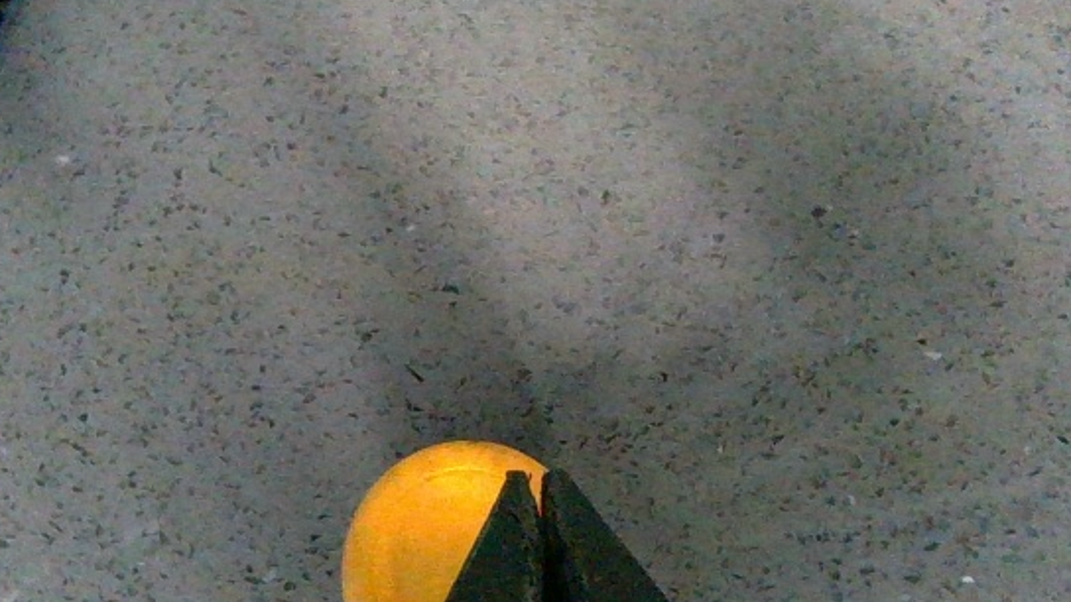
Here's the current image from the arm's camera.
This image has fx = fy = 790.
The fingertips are 89mm off the floor.
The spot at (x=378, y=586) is 72mm above the floor.
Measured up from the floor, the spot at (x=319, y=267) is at 0mm.
